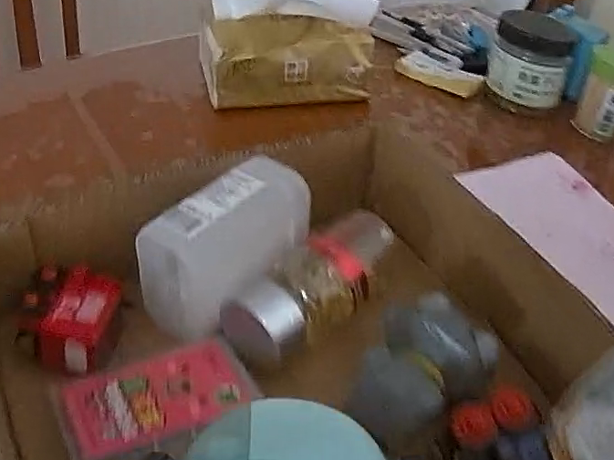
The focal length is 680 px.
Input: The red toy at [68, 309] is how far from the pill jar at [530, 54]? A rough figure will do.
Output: 43 centimetres
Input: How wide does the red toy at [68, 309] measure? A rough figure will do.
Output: 5 centimetres
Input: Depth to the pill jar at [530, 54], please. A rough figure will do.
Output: 52 centimetres
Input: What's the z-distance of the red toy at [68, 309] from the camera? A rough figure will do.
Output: 30 centimetres
